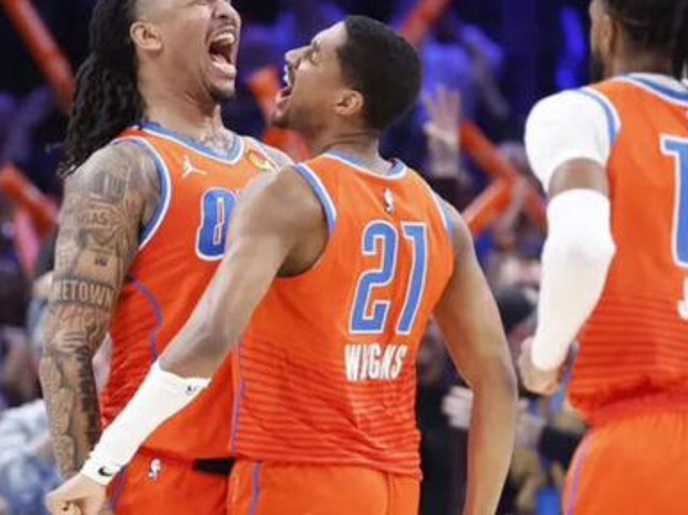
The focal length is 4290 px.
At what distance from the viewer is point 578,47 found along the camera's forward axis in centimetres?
2429

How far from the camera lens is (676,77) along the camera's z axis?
929 centimetres

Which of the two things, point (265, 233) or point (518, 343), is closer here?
point (265, 233)

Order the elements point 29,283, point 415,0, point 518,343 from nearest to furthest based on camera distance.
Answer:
point 518,343, point 29,283, point 415,0

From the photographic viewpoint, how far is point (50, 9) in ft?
81.7

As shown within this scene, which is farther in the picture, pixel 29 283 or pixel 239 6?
pixel 239 6

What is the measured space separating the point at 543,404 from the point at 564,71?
9284 millimetres

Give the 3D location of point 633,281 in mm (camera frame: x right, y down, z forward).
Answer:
(607, 50, 8978)

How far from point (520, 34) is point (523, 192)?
4877mm

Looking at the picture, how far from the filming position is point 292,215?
8502 mm

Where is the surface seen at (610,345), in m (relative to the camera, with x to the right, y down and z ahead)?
(0.56, 0.19, 9.05)

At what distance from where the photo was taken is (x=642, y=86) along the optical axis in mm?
9167

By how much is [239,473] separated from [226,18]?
1377 millimetres

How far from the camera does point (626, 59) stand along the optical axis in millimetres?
9347

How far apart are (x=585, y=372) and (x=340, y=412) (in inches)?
26.5

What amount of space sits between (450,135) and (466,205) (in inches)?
69.1

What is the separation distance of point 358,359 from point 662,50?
1068 mm

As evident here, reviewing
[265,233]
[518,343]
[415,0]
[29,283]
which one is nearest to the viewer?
[265,233]

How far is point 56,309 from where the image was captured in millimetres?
8945

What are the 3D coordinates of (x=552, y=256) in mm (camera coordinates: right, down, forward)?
(419, -2, 8644)

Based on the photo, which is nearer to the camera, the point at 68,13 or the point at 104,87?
the point at 104,87

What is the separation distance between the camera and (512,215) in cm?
1823

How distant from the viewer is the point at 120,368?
9.18 meters
